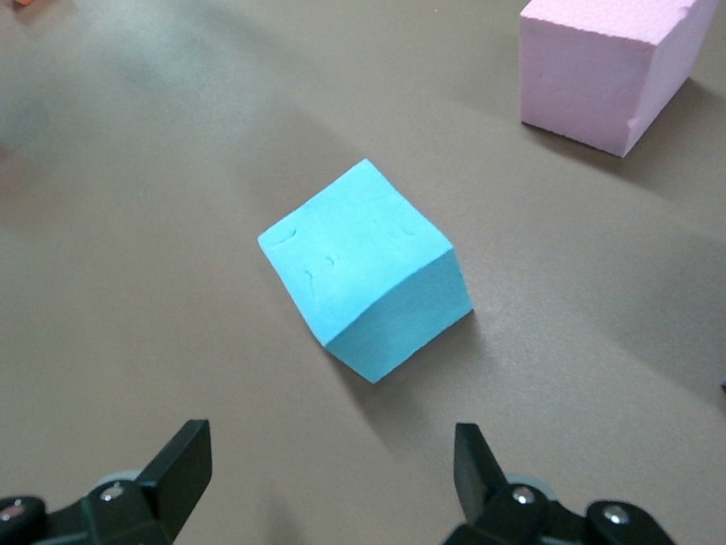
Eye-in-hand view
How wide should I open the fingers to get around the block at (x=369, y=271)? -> I'd estimate 60mm.
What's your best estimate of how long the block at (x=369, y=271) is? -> About 84mm.
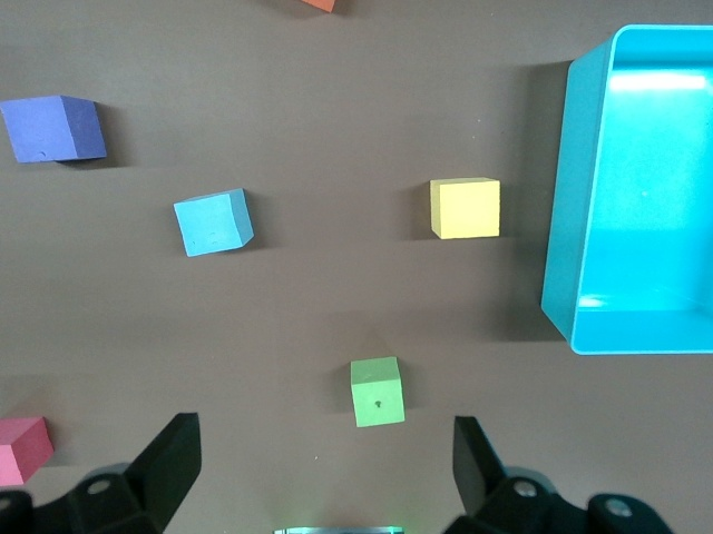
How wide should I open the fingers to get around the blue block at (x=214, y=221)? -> I'd estimate 77mm.
